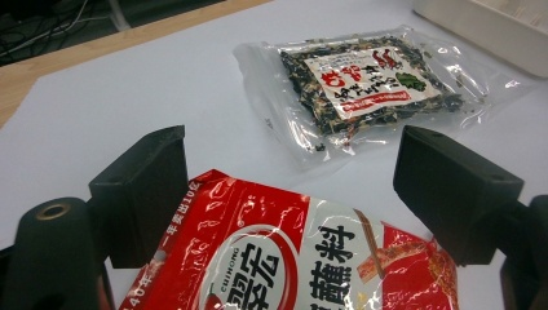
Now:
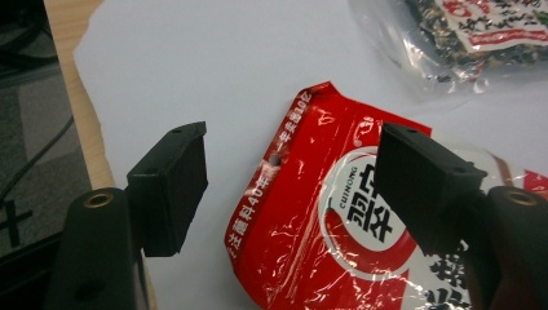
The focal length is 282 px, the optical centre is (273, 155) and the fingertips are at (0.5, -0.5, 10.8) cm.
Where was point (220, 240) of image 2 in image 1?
out of view
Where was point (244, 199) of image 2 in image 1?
[126, 301]
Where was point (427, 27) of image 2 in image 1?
[307, 101]
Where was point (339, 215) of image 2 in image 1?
[219, 299]
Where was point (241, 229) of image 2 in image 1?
out of view
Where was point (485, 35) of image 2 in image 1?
[356, 102]
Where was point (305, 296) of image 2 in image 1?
out of view
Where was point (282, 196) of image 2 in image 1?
[164, 291]
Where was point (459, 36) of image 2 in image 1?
[334, 105]
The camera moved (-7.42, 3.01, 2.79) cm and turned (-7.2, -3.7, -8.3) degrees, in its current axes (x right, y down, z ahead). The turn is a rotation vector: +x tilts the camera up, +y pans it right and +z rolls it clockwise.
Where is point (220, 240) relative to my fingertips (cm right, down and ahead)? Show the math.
Match in image 1: out of view, so can't triangulate
Depth by eye ≈ 16.0 cm
Right of the camera = (x - centre x) * depth / focal length = (220 - 273) * 16.0 / 282 = -3.0 cm
Down from the camera = (y - centre y) * depth / focal length = (240 - 155) * 16.0 / 282 = 4.8 cm
From the fingertips = (right, down, depth) - fingertips = (-3.0, 4.8, 16.0) - (0.5, -0.5, 10.8) = (-3.5, 5.3, 5.2) cm
Between the fingers? no
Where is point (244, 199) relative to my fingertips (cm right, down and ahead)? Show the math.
Match in image 1: (126, 301)
Lens distortion: small
With the camera's turn undone = (126, 301) rotated by (7.2, 3.7, 8.3) degrees = (140, 236)
Shift in x = 140 - 244 = -104 px
Pixels from centre = 140 - 273 = -133 px
Depth = (focal length * move right - pixels from centre * move ahead) / shift = (282 * (-7.42) - (-133) * 2.79) / (-104) = (-2092.44 - (-371.07)) / (-104) = -1721.37 / (-104) = 16.6 cm
Right of the camera = (x - centre x) * depth / focal length = (244 - 273) * 16.6 / 282 = -1.7 cm
Down from the camera = (y - centre y) * depth / focal length = (199 - 155) * 16.6 / 282 = 2.6 cm
From the fingertips = (right, down, depth) - fingertips = (-1.7, 2.6, 16.6) - (0.5, -0.5, 10.8) = (-2.2, 3.1, 5.8) cm
Between the fingers? no
